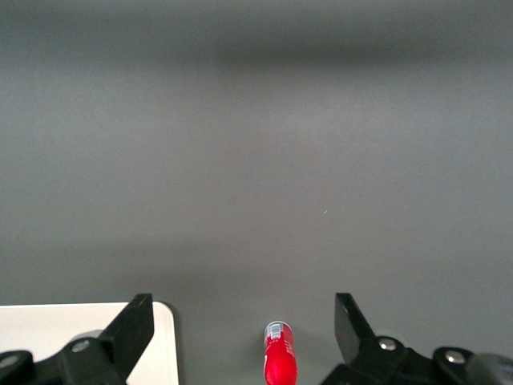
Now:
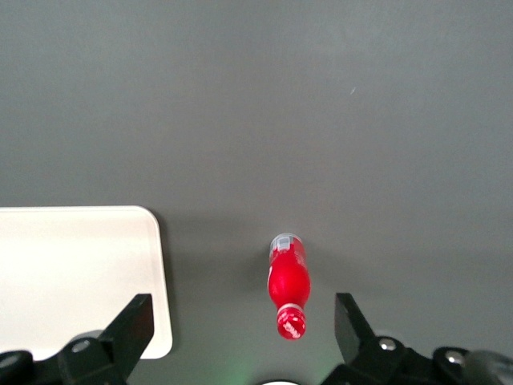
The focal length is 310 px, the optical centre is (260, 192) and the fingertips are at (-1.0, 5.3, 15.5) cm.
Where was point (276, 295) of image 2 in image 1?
[271, 382]
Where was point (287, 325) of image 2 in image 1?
out of view
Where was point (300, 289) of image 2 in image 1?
[290, 378]
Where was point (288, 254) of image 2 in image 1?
[279, 343]
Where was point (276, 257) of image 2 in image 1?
[269, 346]
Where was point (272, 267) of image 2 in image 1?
[266, 355]
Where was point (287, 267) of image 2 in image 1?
[279, 356]
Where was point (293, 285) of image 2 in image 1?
[284, 374]
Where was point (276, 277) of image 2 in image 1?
[270, 365]
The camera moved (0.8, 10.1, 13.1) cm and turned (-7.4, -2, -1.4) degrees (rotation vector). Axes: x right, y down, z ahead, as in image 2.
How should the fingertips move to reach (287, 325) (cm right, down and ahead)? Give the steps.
In image 1: out of view, so can't triangulate
Depth by eye ≈ 30.0 cm
Right of the camera = (x - centre x) × depth / focal length = (287 - 260) × 30.0 / 310 = 2.6 cm
Down from the camera = (y - centre y) × depth / focal length = (325 - 192) × 30.0 / 310 = 12.9 cm
Offset = (right, down, depth) - fingertips = (2.6, 12.9, 30.0) - (-1.0, 5.3, 15.5) = (3.6, 7.6, 14.5) cm
Between the fingers? no
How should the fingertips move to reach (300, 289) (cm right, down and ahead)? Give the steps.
In image 1: (290, 378)
Lens distortion: small
With the camera's turn undone = (290, 378) rotated by (7.4, 2, 1.4) degrees = (295, 328)
Parallax in y = 328 - 289 = 39 px
Pixels from centre = 328 - 192 = 136 px
Depth = (focal length × move down - pixels from centre × move ahead) / parallax = (310 × 10.1 - 136 × 13.1) / 39 = (3131 - 1781.6) / 39 = 1349.4 / 39 = 34.6 cm
Right of the camera ≈ 4.6 cm
Down from the camera ≈ 10.9 cm
Offset = (right, down, depth) - fingertips = (4.6, 10.9, 34.6) - (-1.0, 5.3, 15.5) = (5.6, 5.6, 19.1) cm
Between the fingers? no
